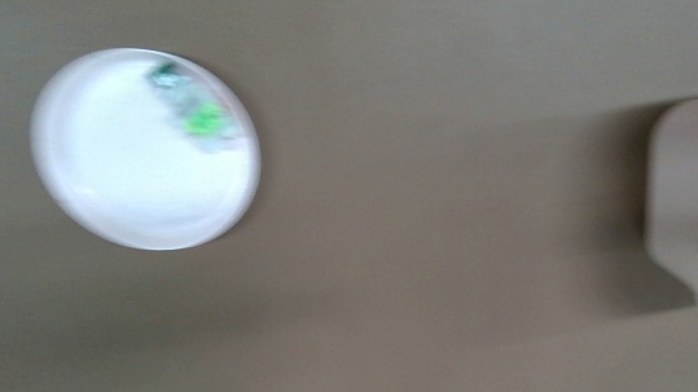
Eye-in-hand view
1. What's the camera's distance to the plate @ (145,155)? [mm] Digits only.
477
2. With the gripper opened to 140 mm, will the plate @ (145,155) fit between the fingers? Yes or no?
no
